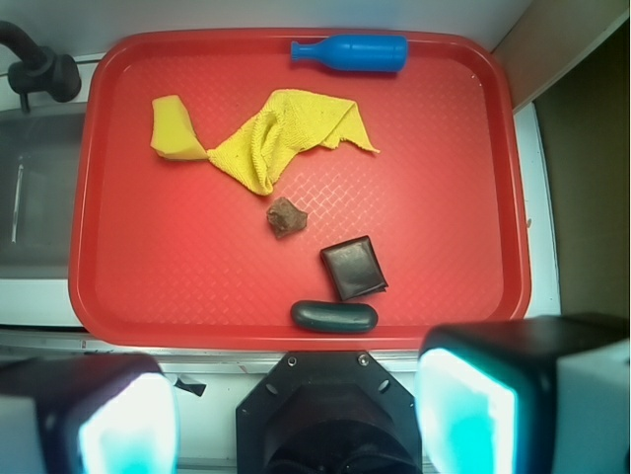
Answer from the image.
1. With pixel x increasing to the right, is the image centre's x minus the green sponge at <173, 131>'s x-coordinate negative or positive?
positive
2. If the photo were mistakenly rotated 180 degrees and then flipped top-to-bottom, which side of centre would the green sponge at <173, 131> be on, left or right?
right
